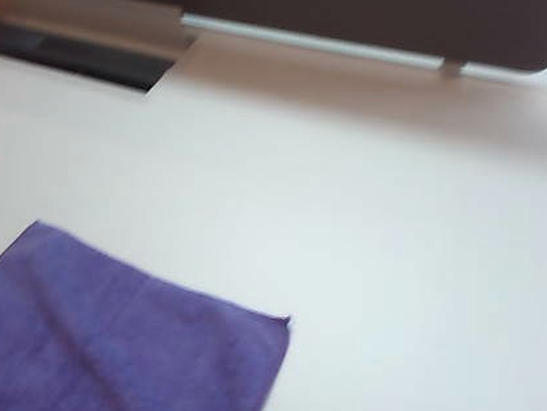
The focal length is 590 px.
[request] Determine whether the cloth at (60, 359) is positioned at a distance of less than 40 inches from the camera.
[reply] yes
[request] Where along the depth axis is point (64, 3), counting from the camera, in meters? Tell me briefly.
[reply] From the lens, point (64, 3) is about 0.81 meters away.
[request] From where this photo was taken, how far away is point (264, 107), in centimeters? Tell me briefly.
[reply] The z-distance from the camera to point (264, 107) is 67 centimeters.
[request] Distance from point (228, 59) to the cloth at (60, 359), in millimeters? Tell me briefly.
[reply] The 3D distance between the cloth at (60, 359) and point (228, 59) comes to 414 millimeters.
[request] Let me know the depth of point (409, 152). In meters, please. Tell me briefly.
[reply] The z-distance from the camera to point (409, 152) is 0.59 meters.
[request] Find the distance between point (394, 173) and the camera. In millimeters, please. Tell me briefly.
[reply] The distance between the lens and point (394, 173) is 572 millimeters.
